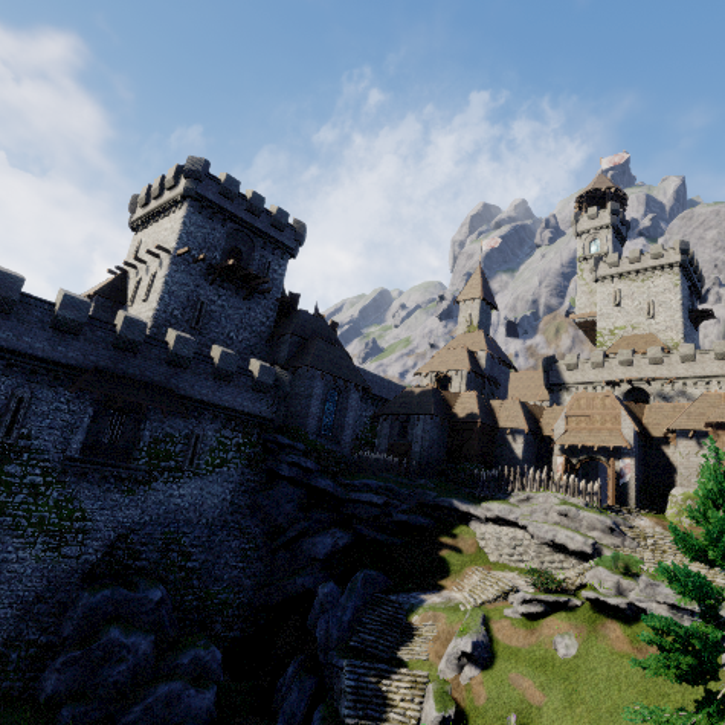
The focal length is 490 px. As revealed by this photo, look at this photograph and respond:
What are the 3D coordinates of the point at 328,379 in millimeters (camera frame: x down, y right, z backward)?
(1247, -2530, -39028)

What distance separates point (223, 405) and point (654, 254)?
5474 cm

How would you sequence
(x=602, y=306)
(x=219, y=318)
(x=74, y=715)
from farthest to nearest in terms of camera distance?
(x=602, y=306)
(x=219, y=318)
(x=74, y=715)

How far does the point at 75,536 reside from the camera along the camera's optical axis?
26.1 meters

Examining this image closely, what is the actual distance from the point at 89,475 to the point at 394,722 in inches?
750

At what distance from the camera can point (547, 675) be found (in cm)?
2142

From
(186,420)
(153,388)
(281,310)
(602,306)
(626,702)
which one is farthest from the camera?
(602,306)

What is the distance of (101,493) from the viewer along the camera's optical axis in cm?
2703

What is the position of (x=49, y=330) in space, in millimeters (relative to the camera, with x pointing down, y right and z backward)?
(-1671, -15546, -25442)

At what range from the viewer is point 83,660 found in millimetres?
22993

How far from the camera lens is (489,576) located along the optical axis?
30859 millimetres

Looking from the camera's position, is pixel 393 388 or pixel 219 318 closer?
pixel 219 318

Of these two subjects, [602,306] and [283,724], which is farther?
[602,306]

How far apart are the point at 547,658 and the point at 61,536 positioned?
24045 mm

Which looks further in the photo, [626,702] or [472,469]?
[472,469]

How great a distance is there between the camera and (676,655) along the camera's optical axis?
39.6 ft

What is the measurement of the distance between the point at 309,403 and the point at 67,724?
21358mm

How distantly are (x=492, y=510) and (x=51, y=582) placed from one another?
1016 inches

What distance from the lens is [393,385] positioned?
63095 millimetres

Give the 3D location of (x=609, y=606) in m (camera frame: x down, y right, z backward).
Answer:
(11.40, 11.64, -22.59)

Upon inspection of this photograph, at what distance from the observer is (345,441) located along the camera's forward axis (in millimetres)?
39526

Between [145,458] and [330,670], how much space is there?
50.3 feet

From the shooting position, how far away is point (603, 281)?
62485mm
